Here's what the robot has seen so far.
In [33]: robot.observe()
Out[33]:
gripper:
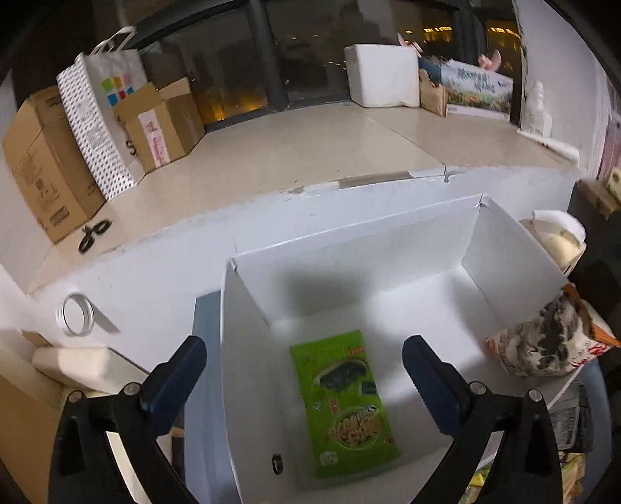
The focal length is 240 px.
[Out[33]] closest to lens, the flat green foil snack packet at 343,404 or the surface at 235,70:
the flat green foil snack packet at 343,404
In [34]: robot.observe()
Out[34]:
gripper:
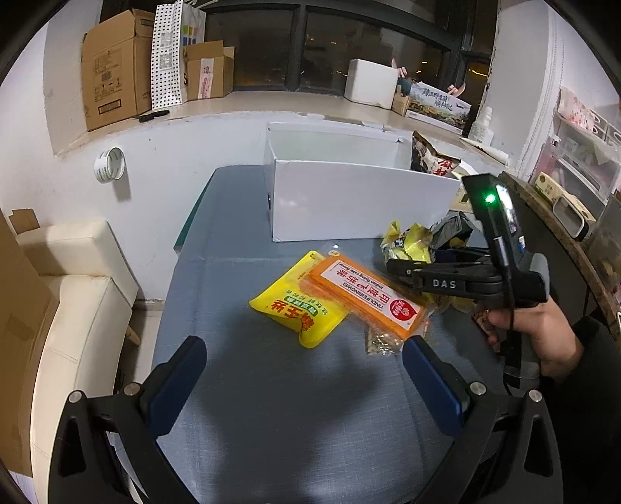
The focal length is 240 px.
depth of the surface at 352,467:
5.8 inches
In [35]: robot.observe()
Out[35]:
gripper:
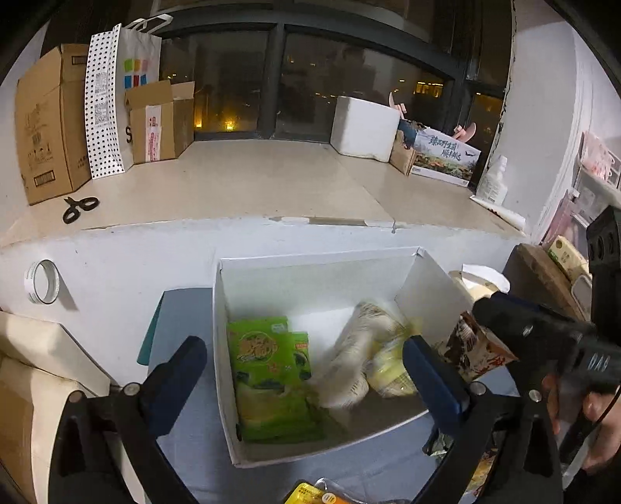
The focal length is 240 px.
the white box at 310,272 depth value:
11.6 inches
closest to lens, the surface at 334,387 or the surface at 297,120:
the surface at 334,387
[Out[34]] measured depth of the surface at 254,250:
12.1 inches
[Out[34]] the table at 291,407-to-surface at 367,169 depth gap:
3.1 inches
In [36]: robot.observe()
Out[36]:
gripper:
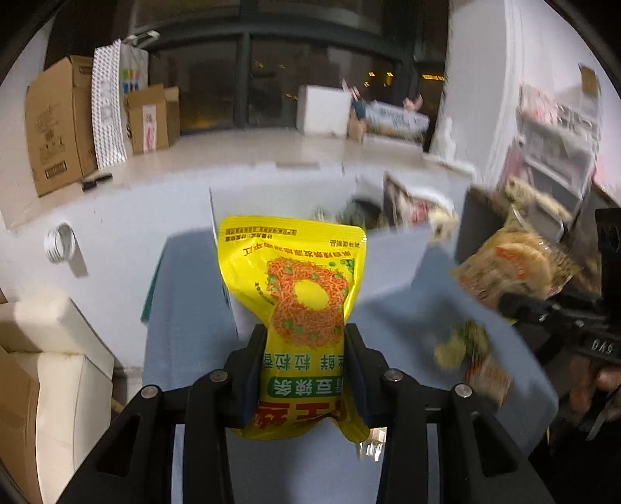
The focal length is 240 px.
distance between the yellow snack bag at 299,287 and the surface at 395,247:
8.1 inches
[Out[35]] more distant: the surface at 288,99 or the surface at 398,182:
the surface at 288,99
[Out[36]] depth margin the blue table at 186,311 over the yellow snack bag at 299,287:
7.3 inches
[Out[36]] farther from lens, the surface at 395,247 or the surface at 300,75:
the surface at 300,75
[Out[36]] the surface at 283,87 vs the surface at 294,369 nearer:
the surface at 294,369
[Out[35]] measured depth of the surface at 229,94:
23.3 inches
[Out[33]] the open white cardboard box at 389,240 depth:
8.7 inches
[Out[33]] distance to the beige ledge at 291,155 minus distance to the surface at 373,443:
6.1 inches
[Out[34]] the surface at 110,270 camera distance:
21.8 inches
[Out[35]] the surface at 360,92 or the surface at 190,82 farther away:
the surface at 360,92
